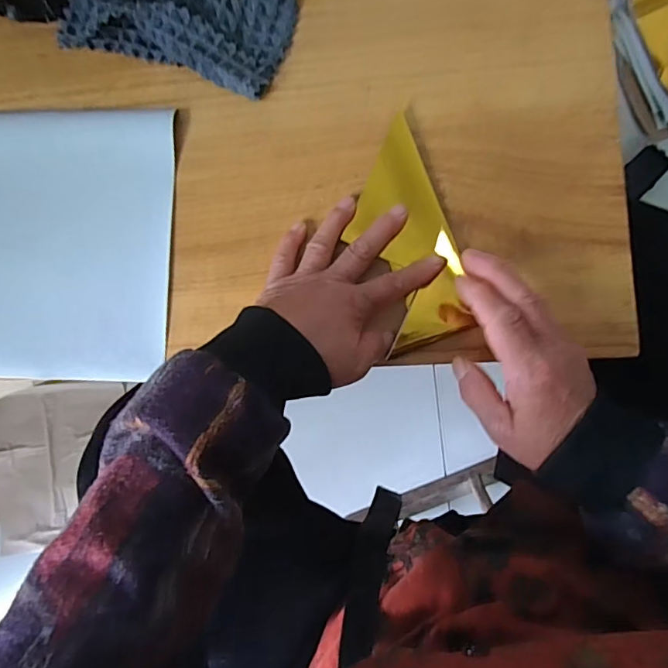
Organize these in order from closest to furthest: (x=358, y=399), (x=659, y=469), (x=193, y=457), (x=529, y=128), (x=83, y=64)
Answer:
(x=193, y=457) < (x=659, y=469) < (x=529, y=128) < (x=83, y=64) < (x=358, y=399)

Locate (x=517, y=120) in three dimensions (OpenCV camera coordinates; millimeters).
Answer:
(135, -157, 357)

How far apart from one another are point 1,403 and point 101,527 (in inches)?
30.39

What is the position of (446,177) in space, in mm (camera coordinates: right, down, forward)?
(83, -116, 361)

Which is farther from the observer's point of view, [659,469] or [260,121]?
[260,121]

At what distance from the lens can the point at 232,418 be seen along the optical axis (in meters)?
0.257

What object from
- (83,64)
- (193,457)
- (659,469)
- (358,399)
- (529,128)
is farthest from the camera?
(358,399)

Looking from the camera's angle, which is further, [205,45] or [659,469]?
[205,45]

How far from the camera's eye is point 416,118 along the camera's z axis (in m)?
0.366

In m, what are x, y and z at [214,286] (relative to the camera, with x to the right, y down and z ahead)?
(-0.091, -0.037, 0.378)

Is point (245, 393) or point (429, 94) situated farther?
point (429, 94)

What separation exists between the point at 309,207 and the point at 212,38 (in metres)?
0.152

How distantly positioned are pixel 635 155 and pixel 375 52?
1.982 feet

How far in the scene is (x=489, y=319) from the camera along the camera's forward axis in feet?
0.987

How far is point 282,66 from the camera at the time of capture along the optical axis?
14.93 inches

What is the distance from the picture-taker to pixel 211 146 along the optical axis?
383 mm

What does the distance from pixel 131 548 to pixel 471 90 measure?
0.366 metres

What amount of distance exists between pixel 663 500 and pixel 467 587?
0.124 meters

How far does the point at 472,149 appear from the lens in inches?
14.16

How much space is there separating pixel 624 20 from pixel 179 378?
915 mm

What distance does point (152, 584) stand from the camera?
23.9 centimetres

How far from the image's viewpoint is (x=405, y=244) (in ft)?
1.190

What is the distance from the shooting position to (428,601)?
320 mm
